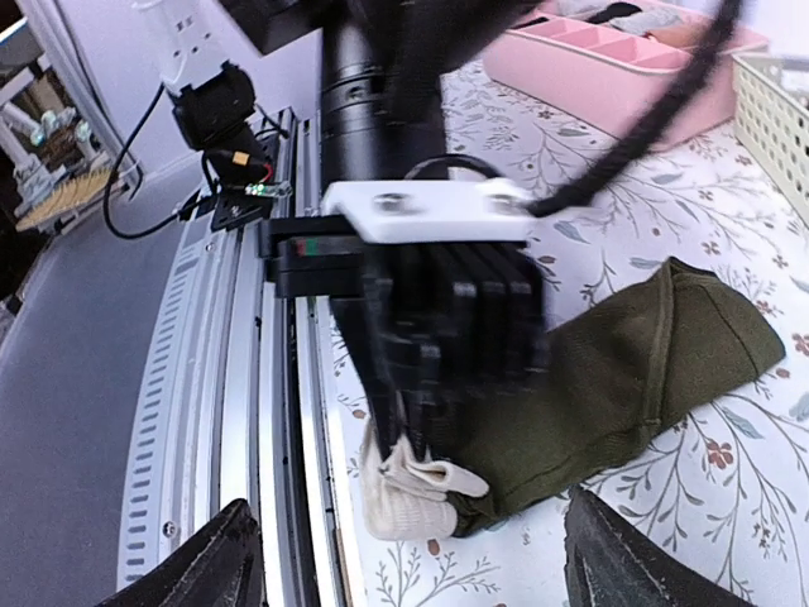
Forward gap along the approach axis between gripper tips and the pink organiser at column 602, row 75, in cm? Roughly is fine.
roughly 30 centimeters
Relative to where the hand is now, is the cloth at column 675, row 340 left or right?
right
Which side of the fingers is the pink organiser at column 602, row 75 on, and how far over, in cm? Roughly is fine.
17 centimeters to the right
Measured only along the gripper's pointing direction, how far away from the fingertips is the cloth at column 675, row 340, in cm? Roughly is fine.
roughly 10 centimeters
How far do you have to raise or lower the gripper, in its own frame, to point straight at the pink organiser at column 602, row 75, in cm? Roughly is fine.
13 centimeters up
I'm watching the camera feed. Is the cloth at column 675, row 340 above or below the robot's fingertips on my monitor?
above
